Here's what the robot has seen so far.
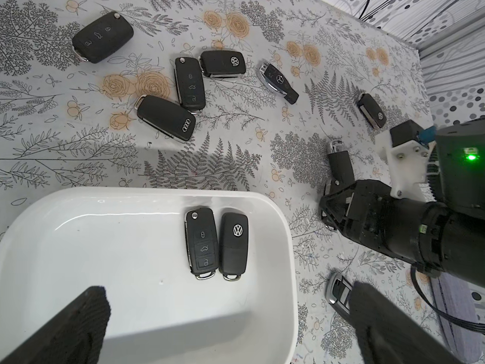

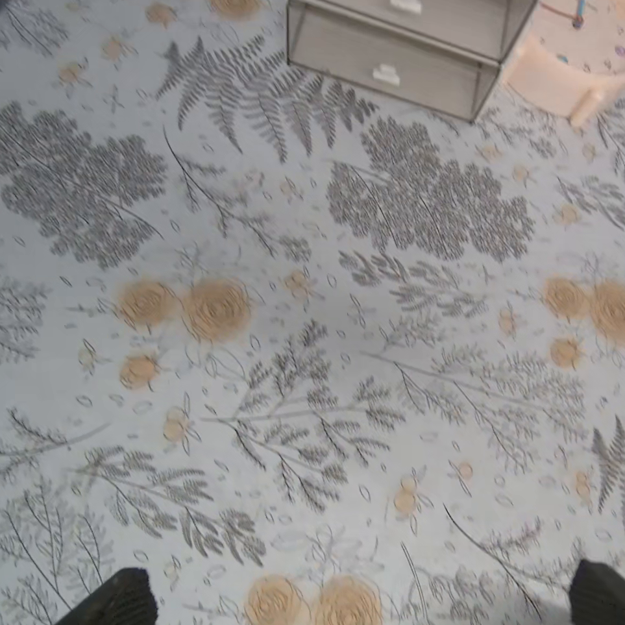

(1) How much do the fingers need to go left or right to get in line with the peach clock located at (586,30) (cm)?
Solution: Right: 18.7cm.
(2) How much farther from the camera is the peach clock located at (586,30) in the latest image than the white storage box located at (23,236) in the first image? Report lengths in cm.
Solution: 16.9cm.
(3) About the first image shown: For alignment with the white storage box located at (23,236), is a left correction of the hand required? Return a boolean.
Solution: True
